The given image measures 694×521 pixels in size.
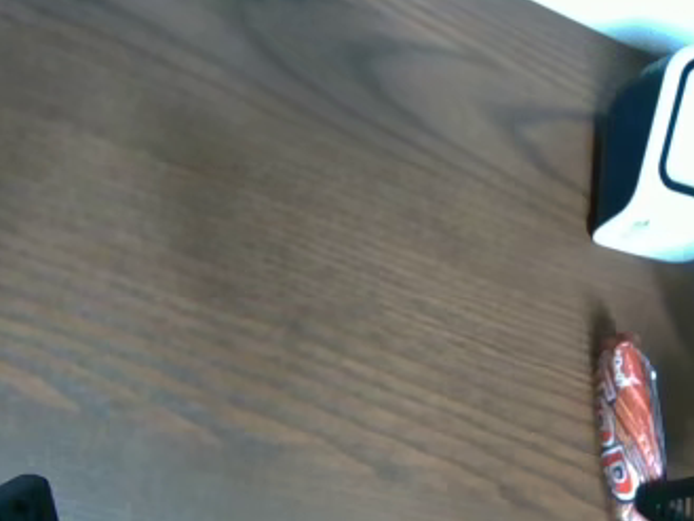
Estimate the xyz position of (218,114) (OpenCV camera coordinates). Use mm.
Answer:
(-75, -86, 410)

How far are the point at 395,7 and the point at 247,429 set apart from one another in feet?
0.955

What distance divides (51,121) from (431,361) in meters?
0.254

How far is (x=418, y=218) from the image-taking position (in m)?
0.435

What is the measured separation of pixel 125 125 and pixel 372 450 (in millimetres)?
231

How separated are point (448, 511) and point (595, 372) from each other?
0.140 meters

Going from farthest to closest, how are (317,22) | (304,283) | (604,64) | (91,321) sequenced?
(604,64) → (317,22) → (304,283) → (91,321)

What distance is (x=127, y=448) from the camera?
0.354m

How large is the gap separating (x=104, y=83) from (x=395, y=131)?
0.176 meters

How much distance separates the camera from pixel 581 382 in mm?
444

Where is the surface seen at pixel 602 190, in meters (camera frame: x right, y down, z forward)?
(0.179, -0.049, 0.471)

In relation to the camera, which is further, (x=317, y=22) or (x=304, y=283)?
(x=317, y=22)

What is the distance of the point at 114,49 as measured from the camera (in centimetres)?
40.0

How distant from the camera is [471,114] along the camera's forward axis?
46.4 cm

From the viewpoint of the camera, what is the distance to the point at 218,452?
0.367 m

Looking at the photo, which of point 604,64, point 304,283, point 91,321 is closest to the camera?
point 91,321

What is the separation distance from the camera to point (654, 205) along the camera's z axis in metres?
0.420

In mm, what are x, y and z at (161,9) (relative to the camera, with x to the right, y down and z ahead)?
(-109, -149, 414)

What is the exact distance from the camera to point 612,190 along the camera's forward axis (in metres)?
0.455

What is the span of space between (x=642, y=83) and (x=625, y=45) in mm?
95

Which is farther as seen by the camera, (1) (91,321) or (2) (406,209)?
(2) (406,209)

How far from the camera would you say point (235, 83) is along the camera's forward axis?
1.369ft

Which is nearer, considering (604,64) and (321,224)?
(321,224)
